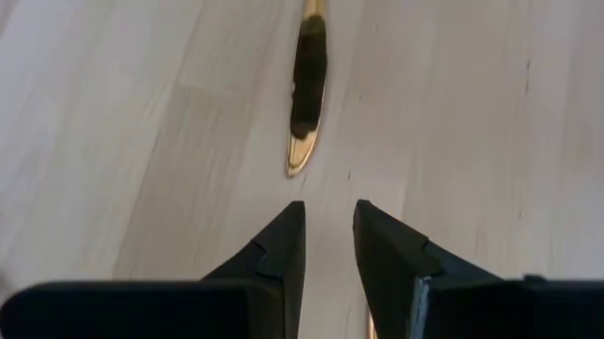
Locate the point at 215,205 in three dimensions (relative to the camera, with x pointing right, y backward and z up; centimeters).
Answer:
(-4.6, -16.8, -1.9)

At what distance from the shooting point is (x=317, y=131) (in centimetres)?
18.0

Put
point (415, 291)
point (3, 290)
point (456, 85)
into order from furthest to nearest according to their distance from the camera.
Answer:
point (456, 85)
point (3, 290)
point (415, 291)

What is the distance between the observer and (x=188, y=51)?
17.9 centimetres

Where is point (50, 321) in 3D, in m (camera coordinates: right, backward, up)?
(-0.028, -0.035, -0.017)

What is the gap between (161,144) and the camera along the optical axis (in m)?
0.169

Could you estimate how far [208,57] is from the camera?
180 mm

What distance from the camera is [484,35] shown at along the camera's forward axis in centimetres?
20.4

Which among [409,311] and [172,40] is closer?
[409,311]

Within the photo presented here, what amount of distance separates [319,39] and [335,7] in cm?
2.6

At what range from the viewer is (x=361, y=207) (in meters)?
0.099

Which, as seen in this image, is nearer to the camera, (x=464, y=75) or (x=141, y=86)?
(x=141, y=86)

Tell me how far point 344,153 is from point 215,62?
0.296 ft

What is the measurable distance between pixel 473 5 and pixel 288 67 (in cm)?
13.2

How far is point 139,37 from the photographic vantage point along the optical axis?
0.580ft

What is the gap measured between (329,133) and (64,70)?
0.149m

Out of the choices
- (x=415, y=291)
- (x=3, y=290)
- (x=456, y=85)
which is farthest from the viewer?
(x=456, y=85)

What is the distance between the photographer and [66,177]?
16.1 centimetres

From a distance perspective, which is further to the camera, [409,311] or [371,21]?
[371,21]

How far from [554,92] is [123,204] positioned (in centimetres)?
26.8

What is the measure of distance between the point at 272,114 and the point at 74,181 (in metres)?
0.108

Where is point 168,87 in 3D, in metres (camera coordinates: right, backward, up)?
(-0.074, -0.175, 0.045)

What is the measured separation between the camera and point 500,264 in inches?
7.13
